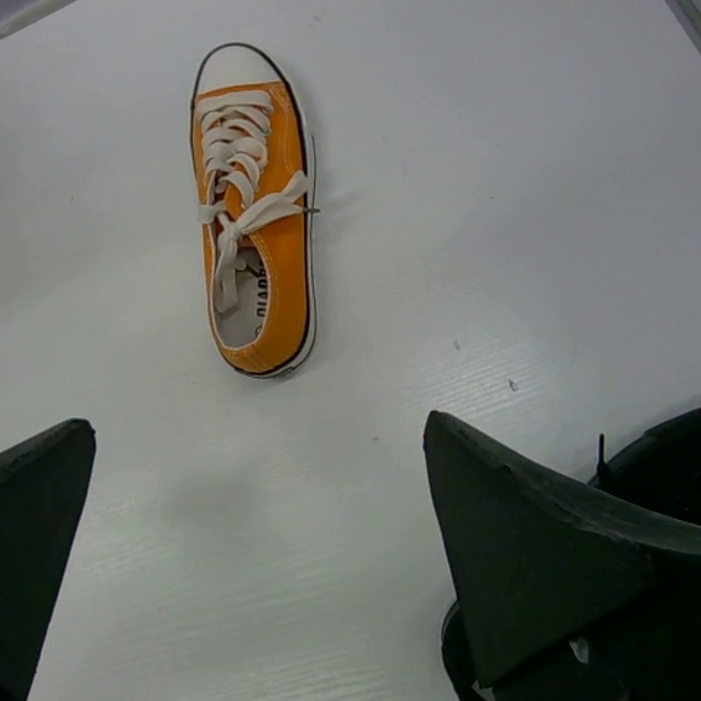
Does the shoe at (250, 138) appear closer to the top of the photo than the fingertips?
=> Yes.
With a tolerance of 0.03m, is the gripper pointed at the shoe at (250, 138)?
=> No
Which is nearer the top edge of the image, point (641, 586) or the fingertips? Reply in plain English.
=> The fingertips are nearer the top of the image than point (641, 586).
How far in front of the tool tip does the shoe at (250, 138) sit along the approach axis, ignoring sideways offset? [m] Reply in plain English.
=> Depth-wise, along the approach, the shoe at (250, 138) lies in front of the fingers by 0.267m.
